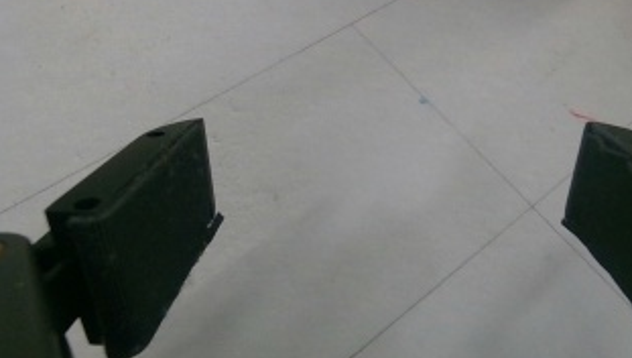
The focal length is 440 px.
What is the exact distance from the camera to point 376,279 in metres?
0.12

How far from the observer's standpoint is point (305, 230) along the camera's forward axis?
0.13 meters

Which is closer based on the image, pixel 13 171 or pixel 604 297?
pixel 604 297

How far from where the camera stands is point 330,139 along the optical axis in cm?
14.5

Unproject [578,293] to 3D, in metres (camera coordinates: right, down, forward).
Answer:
(0.075, 0.033, 0.119)

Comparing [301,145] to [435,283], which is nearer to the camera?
[435,283]

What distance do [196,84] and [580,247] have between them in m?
0.14

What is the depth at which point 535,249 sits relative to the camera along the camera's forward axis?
0.13 m

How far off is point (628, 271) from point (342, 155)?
0.09 metres

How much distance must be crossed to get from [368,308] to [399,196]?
3.6 centimetres

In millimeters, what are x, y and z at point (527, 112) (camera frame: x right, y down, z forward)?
(74, -23, 148)

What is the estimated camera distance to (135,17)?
17.2cm

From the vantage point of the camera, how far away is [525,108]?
148mm

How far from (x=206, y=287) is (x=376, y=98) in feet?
0.27

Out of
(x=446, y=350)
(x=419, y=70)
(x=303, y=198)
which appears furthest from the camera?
(x=419, y=70)

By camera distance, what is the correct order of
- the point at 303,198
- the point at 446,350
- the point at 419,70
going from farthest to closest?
the point at 419,70 > the point at 303,198 > the point at 446,350

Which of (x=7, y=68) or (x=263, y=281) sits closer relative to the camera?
(x=263, y=281)

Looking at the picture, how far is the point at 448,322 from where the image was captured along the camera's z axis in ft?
0.39

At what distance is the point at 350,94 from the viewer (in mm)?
153

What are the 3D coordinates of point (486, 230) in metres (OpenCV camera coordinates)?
(0.052, 0.016, 0.129)

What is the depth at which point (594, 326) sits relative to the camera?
0.376 ft

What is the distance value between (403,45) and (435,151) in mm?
46

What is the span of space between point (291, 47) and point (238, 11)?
28 mm
